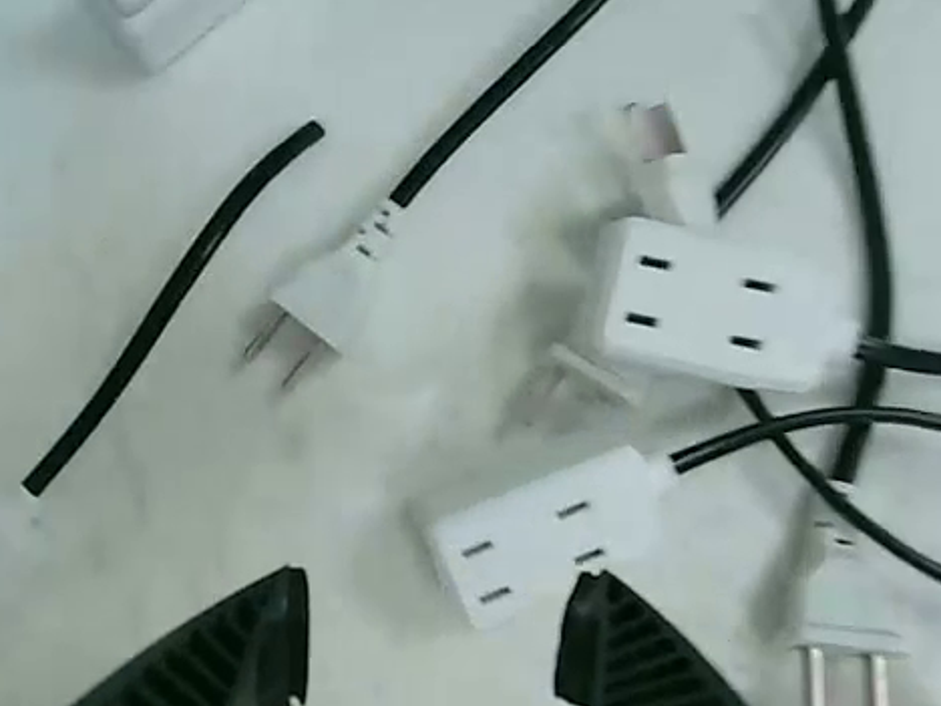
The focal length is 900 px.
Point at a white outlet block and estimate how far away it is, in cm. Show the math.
Pixel: (696, 304)
Opposite edges: (599, 282), (855, 339)
Size in the image = sqrt((855 - 599)^2 + (339 - 282)^2) = 262 px
Actual size: about 5.7 cm
Distance from the camera = focal length * actual size / size in the image = 900 * 5.7 / 262 = 19.6 cm
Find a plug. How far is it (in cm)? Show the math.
Pixel: (326, 294)
Opposite edges: (307, 264), (361, 336)
Size in the image = sqrt((361 - 307)^2 + (336 - 264)^2) = 90 px
Actual size: about 2.3 cm
Distance from the camera = focal length * actual size / size in the image = 900 * 2.3 / 90 = 23.0 cm
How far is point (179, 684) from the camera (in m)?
0.104
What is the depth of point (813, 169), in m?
0.222
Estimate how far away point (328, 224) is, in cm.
23.2
